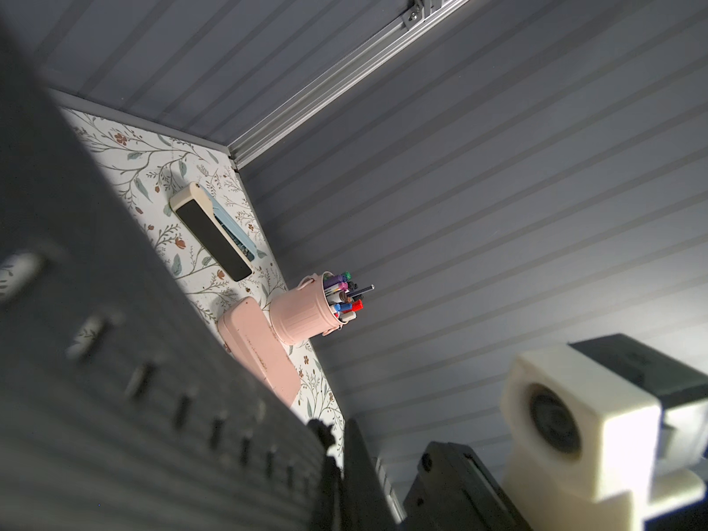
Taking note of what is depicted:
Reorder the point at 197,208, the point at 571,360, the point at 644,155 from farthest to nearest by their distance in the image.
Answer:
the point at 644,155 > the point at 197,208 > the point at 571,360

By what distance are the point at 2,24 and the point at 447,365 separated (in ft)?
2.463

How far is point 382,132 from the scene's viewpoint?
23.21 inches

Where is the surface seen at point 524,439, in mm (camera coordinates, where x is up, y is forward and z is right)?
(-58, 112, 60)

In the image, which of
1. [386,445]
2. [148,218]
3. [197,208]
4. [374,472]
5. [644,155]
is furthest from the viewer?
[386,445]

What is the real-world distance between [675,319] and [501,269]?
26.1 centimetres

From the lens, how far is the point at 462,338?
1.982 ft

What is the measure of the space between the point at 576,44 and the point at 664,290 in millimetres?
393

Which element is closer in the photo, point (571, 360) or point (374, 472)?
point (374, 472)

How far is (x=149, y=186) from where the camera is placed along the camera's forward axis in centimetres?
38.5

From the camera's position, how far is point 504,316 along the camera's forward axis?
580 millimetres

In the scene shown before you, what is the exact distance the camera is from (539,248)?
1.810ft

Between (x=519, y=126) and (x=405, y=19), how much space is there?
0.863 ft

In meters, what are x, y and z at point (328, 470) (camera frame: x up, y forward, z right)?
(-0.043, 0.066, -0.006)

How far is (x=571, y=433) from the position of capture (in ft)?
0.319

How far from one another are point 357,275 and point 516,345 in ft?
1.061

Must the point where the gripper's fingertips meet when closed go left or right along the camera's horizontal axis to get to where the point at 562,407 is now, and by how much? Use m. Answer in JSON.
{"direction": "right", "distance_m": 0.072}

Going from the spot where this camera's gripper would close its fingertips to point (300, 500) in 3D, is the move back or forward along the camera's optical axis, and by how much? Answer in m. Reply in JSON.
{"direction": "back", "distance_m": 0.038}

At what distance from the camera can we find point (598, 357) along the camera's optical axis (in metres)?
0.107

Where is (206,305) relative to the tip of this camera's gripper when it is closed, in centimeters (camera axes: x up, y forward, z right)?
(-0.2, 30.6, -19.9)

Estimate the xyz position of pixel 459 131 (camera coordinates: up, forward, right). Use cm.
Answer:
(22.8, 55.7, 18.9)

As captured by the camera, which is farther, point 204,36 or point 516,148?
point 516,148

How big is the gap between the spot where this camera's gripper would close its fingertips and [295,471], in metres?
0.042

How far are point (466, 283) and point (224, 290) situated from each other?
0.436 metres

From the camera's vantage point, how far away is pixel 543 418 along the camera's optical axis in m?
0.106

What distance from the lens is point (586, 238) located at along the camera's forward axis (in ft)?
1.751

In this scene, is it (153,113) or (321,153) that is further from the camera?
(321,153)
